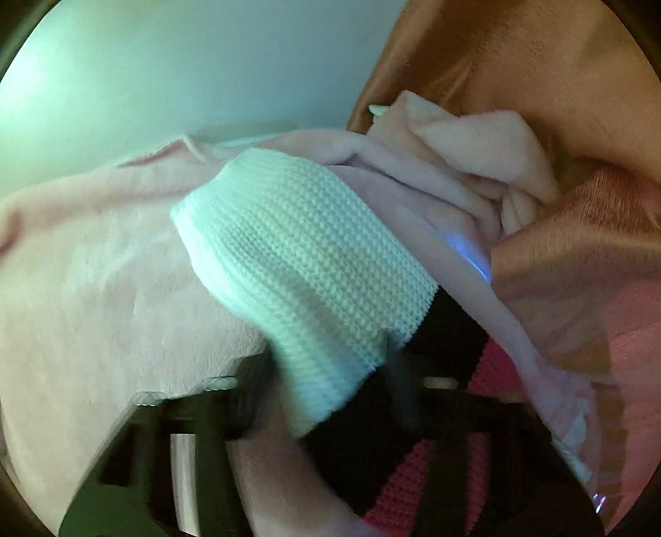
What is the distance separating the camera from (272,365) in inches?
3.86

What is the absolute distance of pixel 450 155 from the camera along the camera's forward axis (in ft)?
0.49

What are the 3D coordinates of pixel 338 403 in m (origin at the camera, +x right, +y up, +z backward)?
(0.004, -0.058, -0.100)

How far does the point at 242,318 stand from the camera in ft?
0.35

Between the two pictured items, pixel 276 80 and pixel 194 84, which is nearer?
pixel 194 84

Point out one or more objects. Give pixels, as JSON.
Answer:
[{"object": "curtain", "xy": [537, 62]}, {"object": "pale wall", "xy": [165, 74]}]

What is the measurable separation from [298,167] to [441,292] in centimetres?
11.1

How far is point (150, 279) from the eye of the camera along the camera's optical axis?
0.321ft

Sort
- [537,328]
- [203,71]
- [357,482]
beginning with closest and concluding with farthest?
[357,482] < [203,71] < [537,328]

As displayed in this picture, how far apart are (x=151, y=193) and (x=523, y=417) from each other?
20.0 cm

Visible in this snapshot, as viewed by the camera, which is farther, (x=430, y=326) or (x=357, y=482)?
(x=430, y=326)

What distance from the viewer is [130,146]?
127mm

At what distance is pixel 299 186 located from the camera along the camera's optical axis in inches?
4.93

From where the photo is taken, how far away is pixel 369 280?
125mm

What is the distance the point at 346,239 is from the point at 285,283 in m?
0.04

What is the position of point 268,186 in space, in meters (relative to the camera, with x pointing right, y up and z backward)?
(-0.033, 0.045, -0.126)

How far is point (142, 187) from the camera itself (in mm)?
116

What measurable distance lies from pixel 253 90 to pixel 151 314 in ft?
0.57
